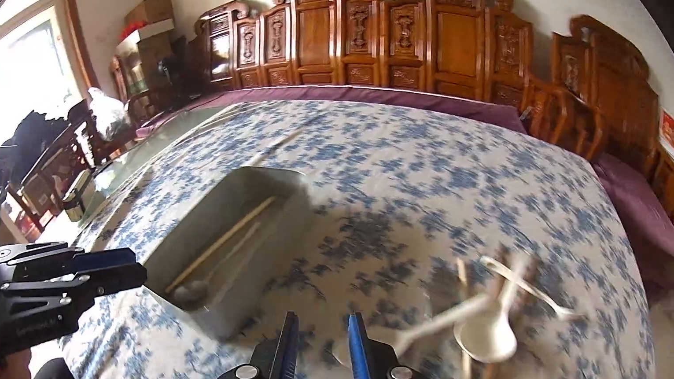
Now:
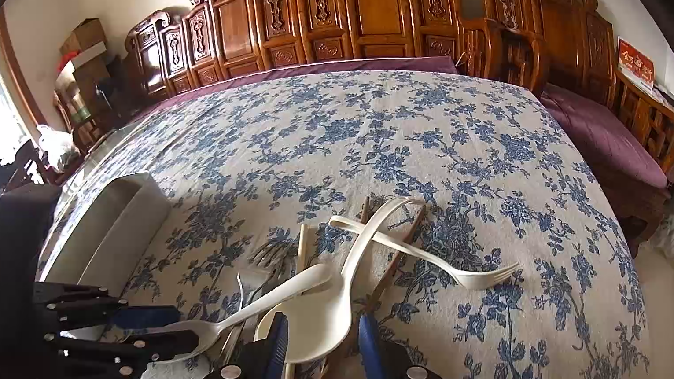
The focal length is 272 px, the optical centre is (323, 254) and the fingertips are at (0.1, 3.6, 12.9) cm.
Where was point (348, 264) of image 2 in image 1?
[506, 296]
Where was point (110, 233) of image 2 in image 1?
[263, 229]
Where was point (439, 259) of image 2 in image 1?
[551, 301]
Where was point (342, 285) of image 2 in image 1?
[499, 312]
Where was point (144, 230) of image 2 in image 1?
[295, 231]
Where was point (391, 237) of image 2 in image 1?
[524, 281]
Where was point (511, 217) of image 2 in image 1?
[583, 276]
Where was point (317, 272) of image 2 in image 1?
[487, 299]
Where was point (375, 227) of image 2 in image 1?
[517, 273]
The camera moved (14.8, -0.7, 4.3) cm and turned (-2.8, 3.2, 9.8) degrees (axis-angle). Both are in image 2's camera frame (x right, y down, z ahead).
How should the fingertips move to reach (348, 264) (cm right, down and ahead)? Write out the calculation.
In image 1: (506, 296)
Lens distortion: too large to triangulate
Depth by eye ≈ 18.1 cm
Right of the camera = (x − centre x) × depth ÷ focal length = (348 − 323) × 18.1 ÷ 272 = 1.7 cm
Down from the camera = (y − centre y) × depth ÷ focal length = (264 − 254) × 18.1 ÷ 272 = 0.7 cm
Offset = (right, down, depth) − fingertips = (1.7, 0.7, 18.1) − (0.1, 3.6, 12.9) = (1.6, -2.9, 5.2) cm
Between the fingers? no
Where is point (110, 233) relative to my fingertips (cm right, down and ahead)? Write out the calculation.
In image 1: (263, 229)
Lens distortion: too large to triangulate
Depth by eye ≈ 21.3 cm
Right of the camera ≈ -21.6 cm
Down from the camera ≈ -2.1 cm
Offset = (right, down, depth) − fingertips = (-21.6, -2.1, 21.3) − (0.1, 3.6, 12.9) = (-21.7, -5.7, 8.4) cm
Between the fingers? no
